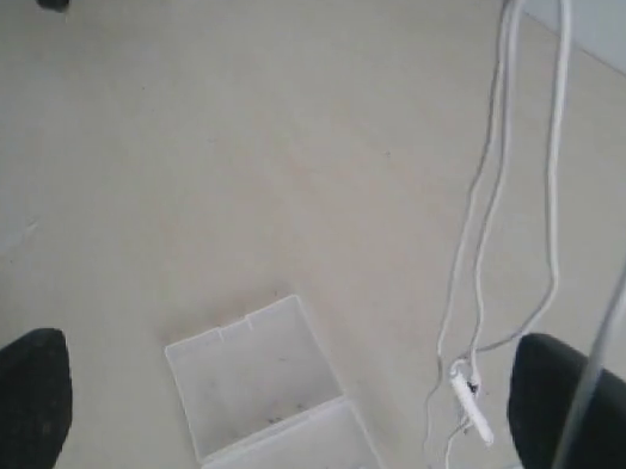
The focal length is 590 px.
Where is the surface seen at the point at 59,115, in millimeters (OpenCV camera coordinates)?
(-295, -139, 673)

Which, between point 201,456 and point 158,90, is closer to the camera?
point 201,456

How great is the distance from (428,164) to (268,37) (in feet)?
0.999

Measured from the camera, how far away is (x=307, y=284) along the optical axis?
493 mm

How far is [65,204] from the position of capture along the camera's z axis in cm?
57.5

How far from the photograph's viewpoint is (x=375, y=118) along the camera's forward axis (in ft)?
2.062

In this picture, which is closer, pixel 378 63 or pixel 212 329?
pixel 212 329

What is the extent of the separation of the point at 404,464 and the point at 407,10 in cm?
58.3

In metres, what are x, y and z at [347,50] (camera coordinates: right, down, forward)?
(0.042, -0.226, 0.717)

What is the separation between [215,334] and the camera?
466 mm

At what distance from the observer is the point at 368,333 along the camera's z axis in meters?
0.460

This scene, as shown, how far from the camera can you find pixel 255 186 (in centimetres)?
57.3

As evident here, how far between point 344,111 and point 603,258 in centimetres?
29.3

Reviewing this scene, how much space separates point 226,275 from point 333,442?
16.9cm

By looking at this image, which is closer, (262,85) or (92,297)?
(92,297)

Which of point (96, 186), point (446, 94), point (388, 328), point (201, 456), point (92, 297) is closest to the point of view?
point (201, 456)

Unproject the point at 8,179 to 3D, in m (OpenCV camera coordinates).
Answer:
(-0.317, -0.057, 0.605)

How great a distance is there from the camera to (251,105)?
0.658 meters

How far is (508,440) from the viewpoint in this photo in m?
0.402

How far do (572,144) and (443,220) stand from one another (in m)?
0.162

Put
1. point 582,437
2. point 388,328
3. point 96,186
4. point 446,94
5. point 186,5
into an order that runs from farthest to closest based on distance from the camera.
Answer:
point 186,5, point 446,94, point 96,186, point 388,328, point 582,437

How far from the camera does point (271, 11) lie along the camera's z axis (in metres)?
0.791

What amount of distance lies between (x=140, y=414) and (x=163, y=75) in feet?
1.423
